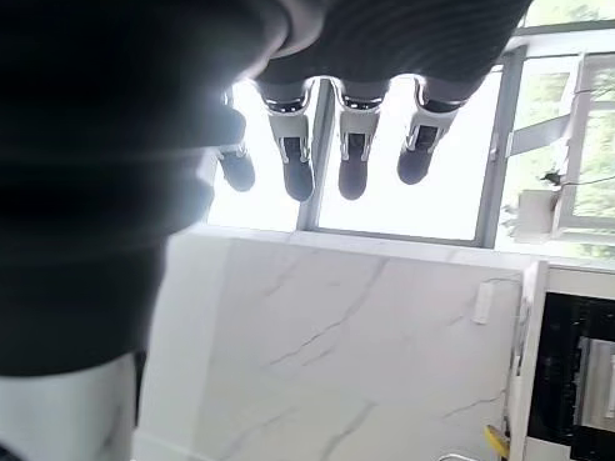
- distance from camera to the spot at [383, 290]: 217 centimetres
- more remote of the spot at [588, 277] and the spot at [483, 311]: the spot at [483, 311]
- camera range to the spot at [368, 55]: 7 centimetres
- the spot at [344, 296] depth value: 224 centimetres
- the spot at [344, 296] to the spot at [368, 55] dist: 222 centimetres
- camera-to-spot at [410, 289] distance: 212 centimetres
